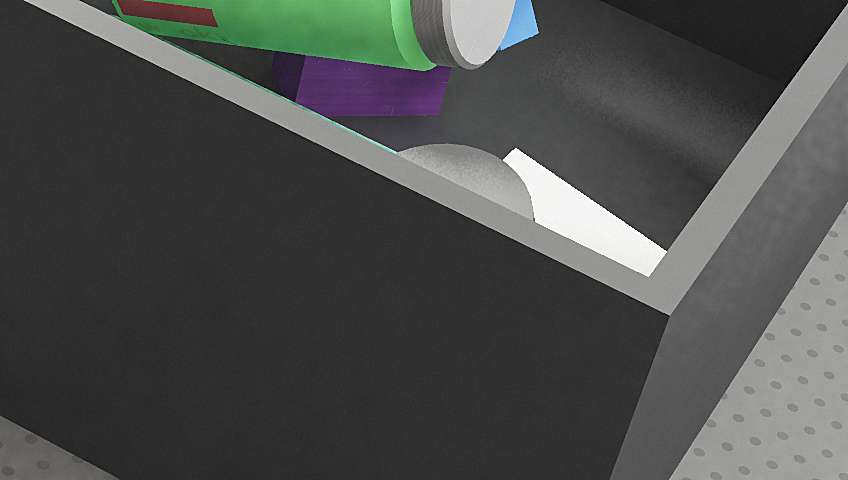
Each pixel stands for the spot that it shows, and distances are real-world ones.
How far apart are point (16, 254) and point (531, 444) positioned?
186 mm

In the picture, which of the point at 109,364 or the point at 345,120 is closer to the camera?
the point at 109,364

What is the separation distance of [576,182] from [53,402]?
0.27 m

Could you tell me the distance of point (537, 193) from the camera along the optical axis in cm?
92.5

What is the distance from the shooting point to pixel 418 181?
77.0cm

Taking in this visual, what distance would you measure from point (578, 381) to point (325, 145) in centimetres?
10.3

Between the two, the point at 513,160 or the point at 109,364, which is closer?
the point at 109,364

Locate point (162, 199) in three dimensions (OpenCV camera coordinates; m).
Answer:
(-0.082, -0.013, 0.814)

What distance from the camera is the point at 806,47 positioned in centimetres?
114.0

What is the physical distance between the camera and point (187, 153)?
0.80 meters

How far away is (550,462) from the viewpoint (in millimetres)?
797

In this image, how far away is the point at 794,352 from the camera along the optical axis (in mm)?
1020

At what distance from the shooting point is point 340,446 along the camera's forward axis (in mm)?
834

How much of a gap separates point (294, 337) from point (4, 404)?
0.432 ft

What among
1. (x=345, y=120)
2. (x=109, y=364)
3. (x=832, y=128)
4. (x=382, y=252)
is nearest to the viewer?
(x=382, y=252)

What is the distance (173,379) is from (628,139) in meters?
0.31

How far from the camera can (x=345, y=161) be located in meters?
0.77

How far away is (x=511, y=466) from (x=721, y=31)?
0.40m

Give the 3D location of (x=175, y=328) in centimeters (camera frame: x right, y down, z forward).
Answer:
(-8.0, 2.8, 84.0)

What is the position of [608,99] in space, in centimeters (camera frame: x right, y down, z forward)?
(7.9, -6.0, 111.7)

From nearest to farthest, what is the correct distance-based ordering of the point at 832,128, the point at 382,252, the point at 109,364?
the point at 382,252 < the point at 109,364 < the point at 832,128

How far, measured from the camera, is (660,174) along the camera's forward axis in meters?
1.08

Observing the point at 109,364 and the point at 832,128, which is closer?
the point at 109,364
